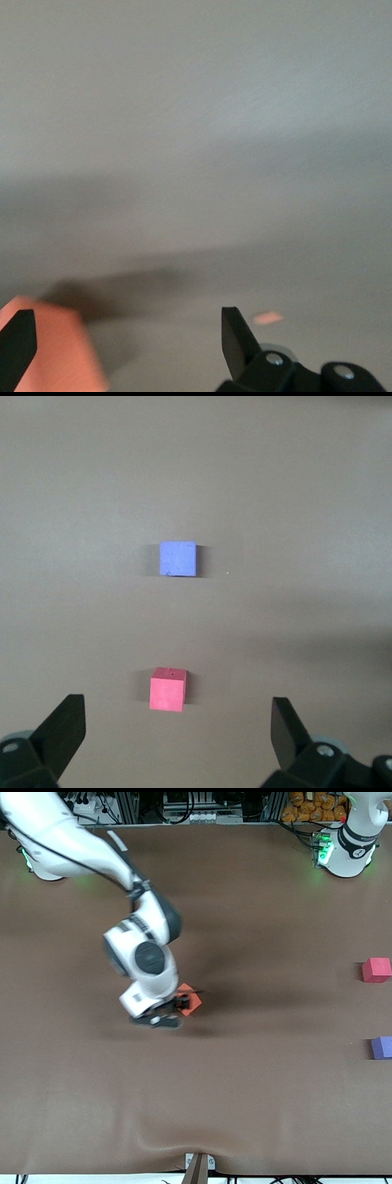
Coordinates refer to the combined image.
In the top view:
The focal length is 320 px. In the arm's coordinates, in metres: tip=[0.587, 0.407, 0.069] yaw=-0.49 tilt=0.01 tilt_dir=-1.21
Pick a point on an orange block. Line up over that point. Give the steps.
Orange block: at (62, 359)
Where the gripper would land: (133, 267)
Offset right in the picture ~ -0.041 m
Offset up in the picture ~ -0.036 m
Picture right, in the arm's axes = (cos(yaw), sin(yaw)) = (cos(-0.49), sin(-0.49)) = (0.882, -0.471)
Picture up, in the arm's axes = (-sin(yaw), cos(yaw)) = (0.471, 0.882)
Move = offset right * picture right + offset up * picture up = -0.041 * (0.882, -0.471) + (-0.036) * (0.471, 0.882) = (-0.053, -0.012) m
New position = tip + move = (0.587, 0.407) + (-0.053, -0.012) = (0.534, 0.395) m
Distance to move = sqrt((-0.053)**2 + (-0.012)**2) = 0.054 m
Lined up already (within 0.02 m)? 0.054 >= 0.02, so no
